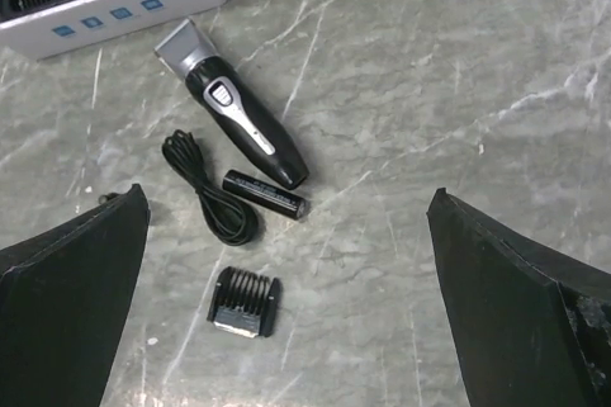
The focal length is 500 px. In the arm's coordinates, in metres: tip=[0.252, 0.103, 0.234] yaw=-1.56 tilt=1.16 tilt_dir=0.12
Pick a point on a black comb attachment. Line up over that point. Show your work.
Black comb attachment: pixel (245, 303)
Going straight down, the gripper lands at: (376, 250)
Offset right in the image ≈ -0.096 m
Offset up in the image ≈ -0.039 m
Image right, in the arm's axes = (cos(yaw), sin(yaw)) = (cos(-1.56), sin(-1.56)) = (0.011, -1.000)
Image up, in the arm's axes = (-sin(yaw), cos(yaw)) = (1.000, 0.011)
Move = offset right × image right + offset up × image up = -0.096 × (0.011, -1.000) + (-0.039) × (1.000, 0.011) = (-0.040, 0.096) m
Goal = tip + move = (0.252, 0.103) + (-0.040, 0.096) = (0.212, 0.199) m
Length of the move = √((-0.040)² + 0.096²) = 0.104 m
Already lined up (within 0.02 m)? 0.104 ≥ 0.02, so no
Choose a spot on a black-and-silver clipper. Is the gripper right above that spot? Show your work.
Black-and-silver clipper: pixel (188, 52)
Going straight down, the gripper lands at: (376, 250)
Offset right in the image ≈ -0.143 m
Offset up in the image ≈ 0.157 m
Image right, in the arm's axes = (cos(yaw), sin(yaw)) = (cos(-1.56), sin(-1.56)) = (0.011, -1.000)
Image up, in the arm's axes = (-sin(yaw), cos(yaw)) = (1.000, 0.011)
Move = offset right × image right + offset up × image up = -0.143 × (0.011, -1.000) + 0.157 × (1.000, 0.011) = (0.155, 0.145) m
Goal = tip + move = (0.252, 0.103) + (0.155, 0.145) = (0.407, 0.248) m
Length of the move = √(0.155² + 0.145²) = 0.212 m
Lined up (within 0.02 m)? 0.212 ≥ 0.02, so no
